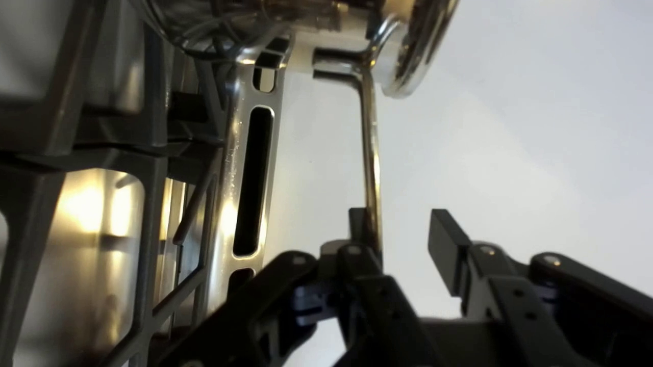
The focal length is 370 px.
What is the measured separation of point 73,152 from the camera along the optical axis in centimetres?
16.3

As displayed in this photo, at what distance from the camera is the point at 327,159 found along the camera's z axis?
37.6cm

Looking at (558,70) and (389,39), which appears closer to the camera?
(389,39)

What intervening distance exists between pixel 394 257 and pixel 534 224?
148mm

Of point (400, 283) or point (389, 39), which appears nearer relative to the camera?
point (389, 39)

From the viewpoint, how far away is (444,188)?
0.384m

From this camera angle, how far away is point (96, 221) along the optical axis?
275mm

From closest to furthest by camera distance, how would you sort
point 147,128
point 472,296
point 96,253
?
1. point 472,296
2. point 147,128
3. point 96,253

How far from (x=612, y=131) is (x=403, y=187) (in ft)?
0.710

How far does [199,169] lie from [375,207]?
17.9 cm

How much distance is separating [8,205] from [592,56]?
46.0cm

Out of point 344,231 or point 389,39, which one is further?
point 344,231

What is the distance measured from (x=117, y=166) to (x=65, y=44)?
0.077m

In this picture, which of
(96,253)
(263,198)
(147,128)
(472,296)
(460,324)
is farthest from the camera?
(263,198)

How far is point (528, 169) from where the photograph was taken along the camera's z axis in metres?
0.381

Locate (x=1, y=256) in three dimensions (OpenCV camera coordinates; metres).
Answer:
(-0.105, 0.023, 0.120)

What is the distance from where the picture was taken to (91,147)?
0.180m

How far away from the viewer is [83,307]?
27.8 centimetres

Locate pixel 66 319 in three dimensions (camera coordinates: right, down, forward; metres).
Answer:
(-0.185, 0.095, 0.263)

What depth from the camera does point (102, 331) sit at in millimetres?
297

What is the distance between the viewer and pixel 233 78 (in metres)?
0.298

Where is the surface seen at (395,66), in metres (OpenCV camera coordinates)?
(0.023, -0.040, 0.127)

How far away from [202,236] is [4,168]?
192 mm
